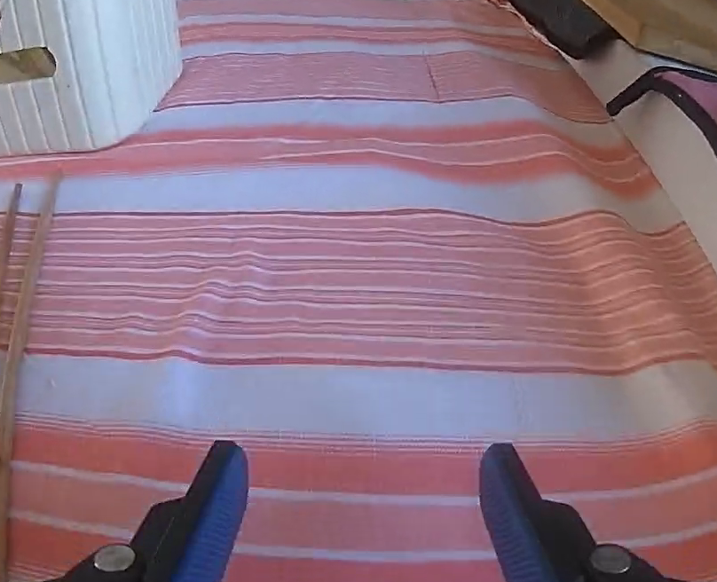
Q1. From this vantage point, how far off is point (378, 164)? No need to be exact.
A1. Its depth is about 26 cm.

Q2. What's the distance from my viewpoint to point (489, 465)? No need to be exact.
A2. Approximately 11 cm.

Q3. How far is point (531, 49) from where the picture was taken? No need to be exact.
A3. Around 40 cm.

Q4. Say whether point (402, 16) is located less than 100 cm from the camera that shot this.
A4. yes

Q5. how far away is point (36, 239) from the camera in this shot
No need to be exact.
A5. I'd estimate 22 cm.

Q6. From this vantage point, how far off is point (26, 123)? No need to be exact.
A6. That's 26 cm.

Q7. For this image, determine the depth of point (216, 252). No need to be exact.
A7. Its depth is about 22 cm.

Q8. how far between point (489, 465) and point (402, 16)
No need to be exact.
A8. That's roughly 45 cm.

